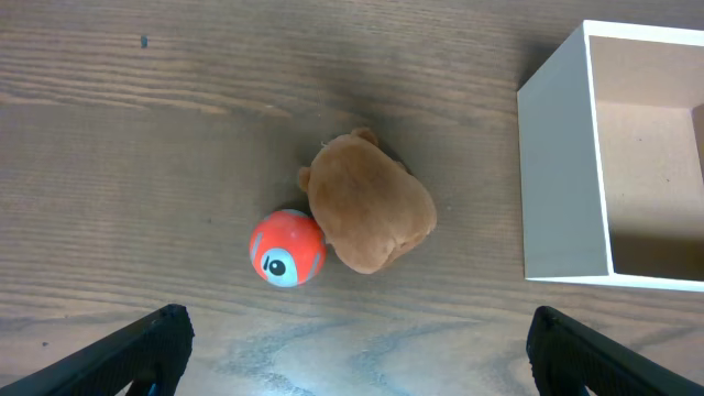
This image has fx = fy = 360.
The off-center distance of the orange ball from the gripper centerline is 0.048 m to the left.
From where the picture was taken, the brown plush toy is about 0.237 m away.
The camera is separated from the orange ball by 0.256 m.
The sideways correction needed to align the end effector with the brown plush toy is 0.012 m to the right.
